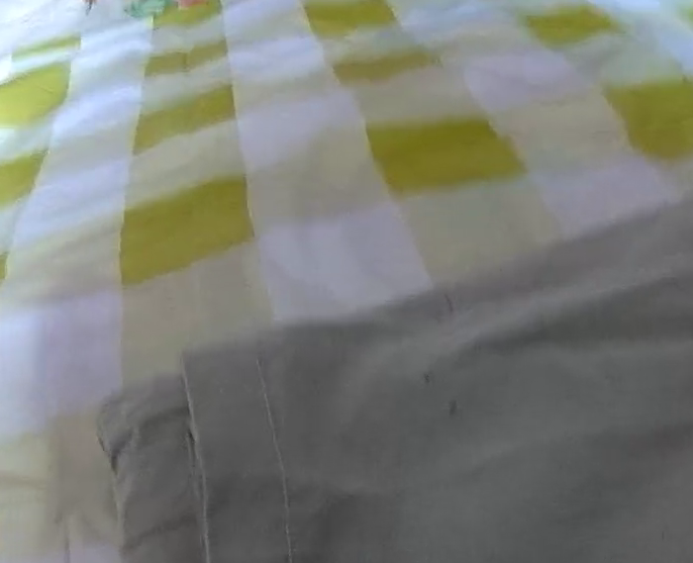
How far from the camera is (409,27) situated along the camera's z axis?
0.455 metres

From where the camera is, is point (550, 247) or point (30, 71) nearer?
point (550, 247)

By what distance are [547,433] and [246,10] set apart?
1.472 ft

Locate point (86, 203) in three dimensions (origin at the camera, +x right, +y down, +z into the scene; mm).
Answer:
(-124, -40, 343)

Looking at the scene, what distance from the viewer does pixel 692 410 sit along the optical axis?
0.617ft

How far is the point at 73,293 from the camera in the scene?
0.946 feet

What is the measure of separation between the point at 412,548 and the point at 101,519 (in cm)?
9.8

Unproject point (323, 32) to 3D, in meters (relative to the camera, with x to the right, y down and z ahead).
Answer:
(-0.019, -0.162, 0.472)

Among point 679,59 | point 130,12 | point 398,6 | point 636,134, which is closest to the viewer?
point 636,134

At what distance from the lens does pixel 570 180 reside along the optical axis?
0.292 meters

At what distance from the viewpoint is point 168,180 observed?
0.343 meters

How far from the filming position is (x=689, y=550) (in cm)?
15.3

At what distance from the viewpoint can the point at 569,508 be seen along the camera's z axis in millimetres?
167

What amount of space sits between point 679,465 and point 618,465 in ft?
0.054

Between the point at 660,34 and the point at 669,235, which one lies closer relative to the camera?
the point at 669,235

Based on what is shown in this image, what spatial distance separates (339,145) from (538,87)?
0.102 meters

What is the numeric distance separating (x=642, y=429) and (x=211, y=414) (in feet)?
0.364

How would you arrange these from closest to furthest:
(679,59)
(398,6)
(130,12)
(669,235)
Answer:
(669,235)
(679,59)
(398,6)
(130,12)

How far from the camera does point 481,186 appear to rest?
0.295m

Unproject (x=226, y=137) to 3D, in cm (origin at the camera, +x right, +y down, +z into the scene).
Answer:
(-6.0, -7.2, 36.7)

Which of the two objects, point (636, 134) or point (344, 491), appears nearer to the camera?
point (344, 491)

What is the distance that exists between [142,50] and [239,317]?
1.093 ft

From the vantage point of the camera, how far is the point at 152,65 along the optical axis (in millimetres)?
487
